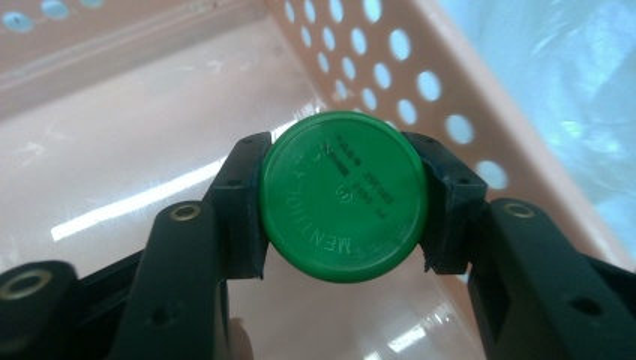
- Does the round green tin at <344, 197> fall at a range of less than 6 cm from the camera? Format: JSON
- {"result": false}
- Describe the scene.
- A dark two-jawed gripper holds a round green container over a pale pinkish plastic basket. The basket has walls with rows of round holes. Something shiny and pale blue is visible outside it at the upper right.
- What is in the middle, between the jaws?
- It is a round green container with raised lettering, seen end-on.
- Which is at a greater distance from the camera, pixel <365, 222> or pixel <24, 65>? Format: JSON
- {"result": "pixel <24, 65>"}
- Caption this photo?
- Gripper at work over a plastic basket
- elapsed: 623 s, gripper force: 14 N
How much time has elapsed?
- The elapsed time is 623 s.
